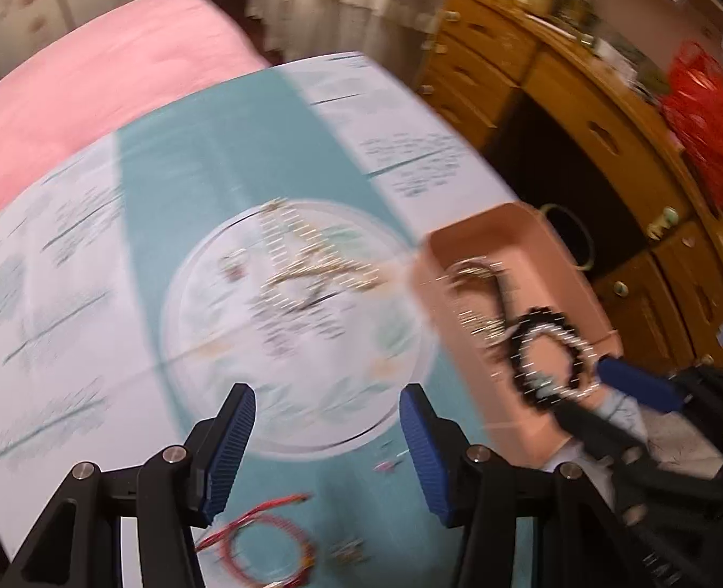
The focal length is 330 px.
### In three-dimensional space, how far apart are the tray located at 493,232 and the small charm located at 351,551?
It's about 0.279m.

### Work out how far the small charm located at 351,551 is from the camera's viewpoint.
The depth is 0.176m.

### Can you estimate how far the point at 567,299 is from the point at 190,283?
roughly 0.319m

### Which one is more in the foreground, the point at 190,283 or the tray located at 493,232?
The point at 190,283 is in front.

